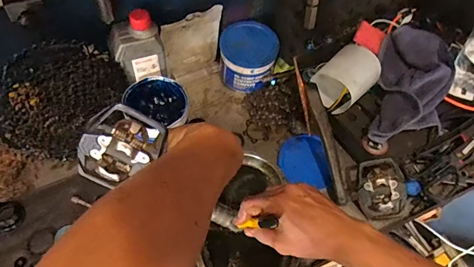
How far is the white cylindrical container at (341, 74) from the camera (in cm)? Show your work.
Endpoints: (322, 103), (374, 54)
Physical span ≈ 12.4 cm
Span in the image = √((374 - 322)² + (103 - 54)²) = 71 px
Focal length ≈ 370 px
Distance = focal length × physical span / span in the image = 370 × 12.4 / 71 = 64.6 cm
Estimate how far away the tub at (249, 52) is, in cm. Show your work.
Endpoints: (249, 20), (249, 92)
Physical span ≈ 13.4 cm
Span in the image = 92 - 20 = 72 px
Distance = focal length × physical span / span in the image = 370 × 13.4 / 72 = 68.9 cm
